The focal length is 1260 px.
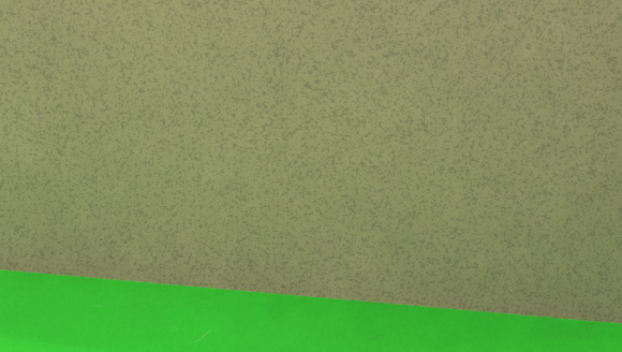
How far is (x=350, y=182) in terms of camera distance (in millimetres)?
484

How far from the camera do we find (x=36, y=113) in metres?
0.49

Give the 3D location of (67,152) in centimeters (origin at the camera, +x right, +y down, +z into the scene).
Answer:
(-9.5, -0.9, 49.1)

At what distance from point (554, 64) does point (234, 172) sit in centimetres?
12.7

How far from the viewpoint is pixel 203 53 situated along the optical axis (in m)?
0.47

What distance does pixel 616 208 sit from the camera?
0.48 meters

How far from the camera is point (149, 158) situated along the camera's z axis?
0.49 metres

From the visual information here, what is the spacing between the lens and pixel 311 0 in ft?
1.50

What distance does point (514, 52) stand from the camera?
45.8 centimetres

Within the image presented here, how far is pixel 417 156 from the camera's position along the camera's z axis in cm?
47.7

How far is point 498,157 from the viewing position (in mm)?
474

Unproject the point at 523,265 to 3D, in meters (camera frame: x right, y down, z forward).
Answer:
(0.082, 0.035, 0.489)

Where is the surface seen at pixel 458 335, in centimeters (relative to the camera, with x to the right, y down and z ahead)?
(5.6, 6.0, 48.0)
